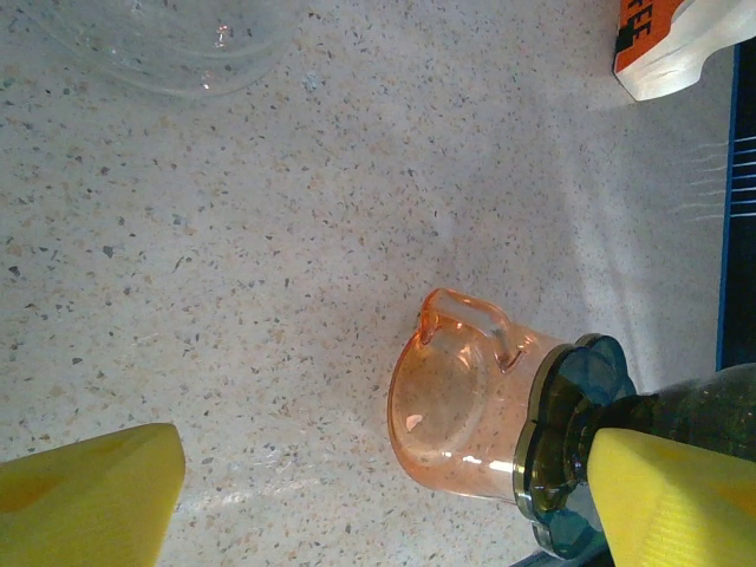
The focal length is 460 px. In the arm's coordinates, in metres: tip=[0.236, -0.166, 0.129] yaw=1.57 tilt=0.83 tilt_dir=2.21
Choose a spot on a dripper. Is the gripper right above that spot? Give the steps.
Dripper: pixel (587, 416)
Spot straight below the gripper: (189, 365)
Gap right in the image ≈ 0.131 m
Gap up in the image ≈ -0.023 m
Image right, in the arm's axes = (cos(yaw), sin(yaw)) = (cos(1.57), sin(1.57)) = (0.001, 1.000)
Image up, in the arm's axes = (-sin(yaw), cos(yaw)) = (-1.000, 0.001)
Move = gap right × image right + gap up × image up = 0.131 × (0.001, 1.000) + (-0.023) × (-1.000, 0.001) = (0.023, 0.131) m
New position = tip + move = (0.236, -0.166) + (0.023, 0.131) = (0.259, -0.035) m
Distance to move = √(0.023² + 0.131²) = 0.133 m
Lined up (within 0.02 m)? 0.133 ≥ 0.02, so no
